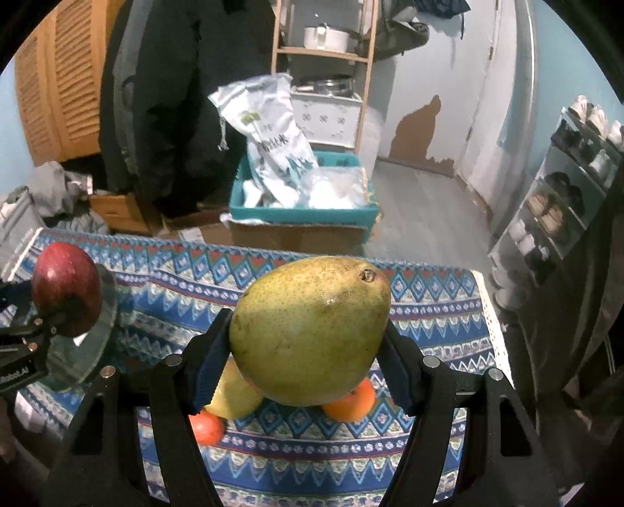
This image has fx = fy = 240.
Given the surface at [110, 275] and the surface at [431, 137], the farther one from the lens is the surface at [431, 137].
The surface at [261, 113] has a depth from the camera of 19.8 in.
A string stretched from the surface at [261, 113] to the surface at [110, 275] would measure 18.7 in.
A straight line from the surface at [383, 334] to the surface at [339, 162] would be 27.3 in long.
